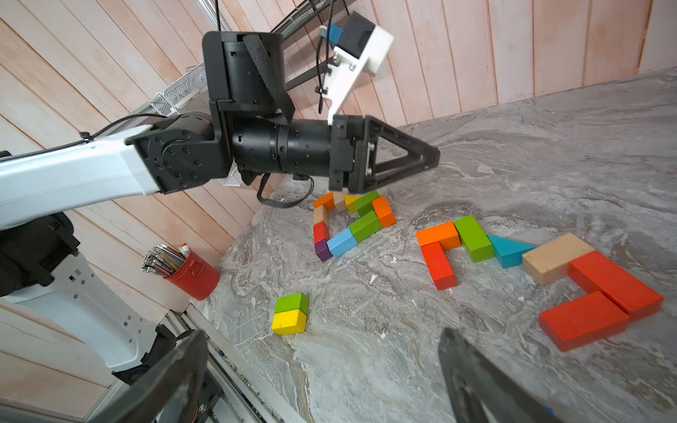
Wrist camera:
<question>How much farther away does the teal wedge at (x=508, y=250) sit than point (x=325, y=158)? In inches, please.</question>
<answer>3.1 inches</answer>
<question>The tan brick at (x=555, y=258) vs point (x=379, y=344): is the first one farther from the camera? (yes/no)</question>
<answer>no</answer>
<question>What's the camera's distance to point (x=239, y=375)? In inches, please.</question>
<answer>17.4 inches</answer>
